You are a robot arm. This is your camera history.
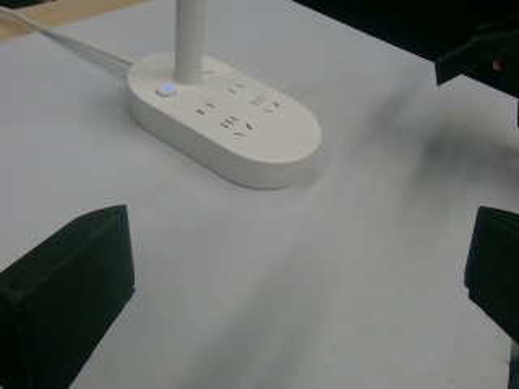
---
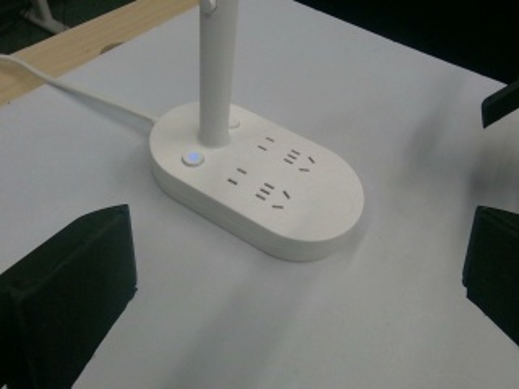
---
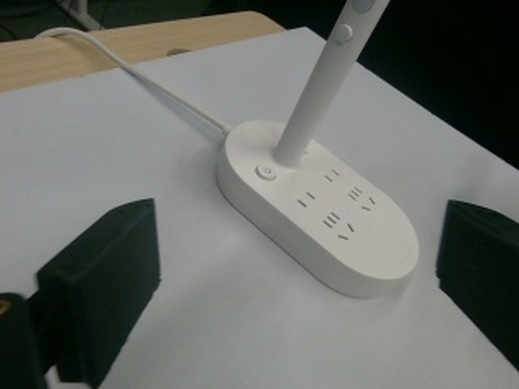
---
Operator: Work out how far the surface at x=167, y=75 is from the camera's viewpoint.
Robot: 14 inches
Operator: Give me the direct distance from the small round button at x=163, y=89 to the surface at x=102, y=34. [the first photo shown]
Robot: 7 inches
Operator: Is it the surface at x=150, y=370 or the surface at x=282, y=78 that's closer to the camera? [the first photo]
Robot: the surface at x=150, y=370
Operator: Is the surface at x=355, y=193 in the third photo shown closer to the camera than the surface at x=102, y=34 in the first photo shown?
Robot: yes
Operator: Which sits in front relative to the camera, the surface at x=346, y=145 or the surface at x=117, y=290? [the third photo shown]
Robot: the surface at x=117, y=290
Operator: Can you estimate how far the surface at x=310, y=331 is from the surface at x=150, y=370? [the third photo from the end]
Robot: 4 inches
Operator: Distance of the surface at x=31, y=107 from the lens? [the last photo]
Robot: 11 inches
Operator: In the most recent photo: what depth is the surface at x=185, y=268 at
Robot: 9 inches
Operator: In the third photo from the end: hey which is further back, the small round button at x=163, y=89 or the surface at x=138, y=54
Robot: the surface at x=138, y=54
